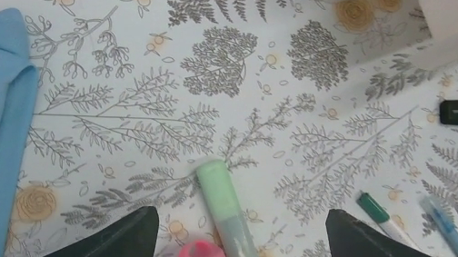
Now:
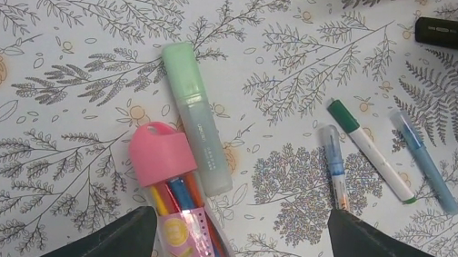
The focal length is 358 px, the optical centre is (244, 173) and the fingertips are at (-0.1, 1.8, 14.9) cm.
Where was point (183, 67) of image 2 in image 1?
[218, 186]
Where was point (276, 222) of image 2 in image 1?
out of view
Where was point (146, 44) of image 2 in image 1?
[181, 161]
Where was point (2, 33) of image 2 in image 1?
[50, 167]
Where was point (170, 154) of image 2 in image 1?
out of view
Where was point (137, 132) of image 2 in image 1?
[180, 255]
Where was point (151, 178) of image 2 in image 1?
out of view
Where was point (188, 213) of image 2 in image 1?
out of view
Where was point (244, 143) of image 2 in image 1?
[278, 245]
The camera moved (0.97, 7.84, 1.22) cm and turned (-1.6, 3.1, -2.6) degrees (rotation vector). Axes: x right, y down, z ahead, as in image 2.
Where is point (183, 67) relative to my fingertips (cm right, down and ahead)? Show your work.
Same point in image 1: (218, 186)
Lens distortion: small
Corrected for the turn = (218, 186) rotated by (1.6, -3.1, 2.6) degrees = (198, 174)
Disparity in y = 174 - 67 = 107 px
Pixels from centre = 174 - 173 = 1 px
Depth = (focal length * move down - pixels from centre * move ahead) / disparity = (358 * 7.84 - 1 * 1.22) / 107 = (2806.72 - 1.22) / 107 = 2805.5 / 107 = 26.2 cm
Right of the camera = (x - centre x) * depth / focal length = (183 - 244) * 26.2 / 358 = -4.5 cm
Down from the camera = (y - centre y) * depth / focal length = (67 - 173) * 26.2 / 358 = -7.8 cm
Offset = (right, down, depth) - fingertips = (-4.5, -7.8, 26.2) - (-0.1, 1.8, 14.9) = (-4.4, -9.6, 11.3) cm
Between the fingers? no
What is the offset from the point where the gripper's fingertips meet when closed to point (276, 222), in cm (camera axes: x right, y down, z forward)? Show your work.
Same point in image 1: out of view, so can't triangulate
Depth ~ 30.4 cm
Right of the camera = (x - centre x) * depth / focal length = (276 - 244) * 30.4 / 358 = 2.7 cm
Down from the camera = (y - centre y) * depth / focal length = (222 - 173) * 30.4 / 358 = 4.2 cm
Offset = (right, down, depth) - fingertips = (2.7, 4.2, 30.4) - (-0.1, 1.8, 14.9) = (2.8, 2.4, 15.5) cm
Between the fingers? no
